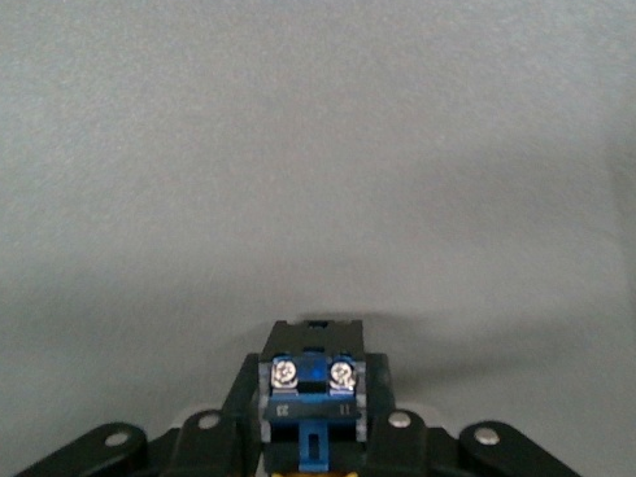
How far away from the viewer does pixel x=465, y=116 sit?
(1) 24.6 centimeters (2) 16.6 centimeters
2

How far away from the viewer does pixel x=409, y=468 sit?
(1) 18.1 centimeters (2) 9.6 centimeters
2

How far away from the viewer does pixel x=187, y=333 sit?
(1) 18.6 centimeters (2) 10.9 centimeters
1

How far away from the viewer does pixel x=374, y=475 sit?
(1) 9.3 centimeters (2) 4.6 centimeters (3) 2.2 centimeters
1

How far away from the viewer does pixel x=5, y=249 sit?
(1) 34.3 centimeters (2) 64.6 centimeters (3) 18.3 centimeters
3

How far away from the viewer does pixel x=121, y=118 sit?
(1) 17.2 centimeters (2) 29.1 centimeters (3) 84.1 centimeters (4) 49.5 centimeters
1

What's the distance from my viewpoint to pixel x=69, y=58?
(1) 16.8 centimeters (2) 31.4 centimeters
1

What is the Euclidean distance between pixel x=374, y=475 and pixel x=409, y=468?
0.8 centimeters.

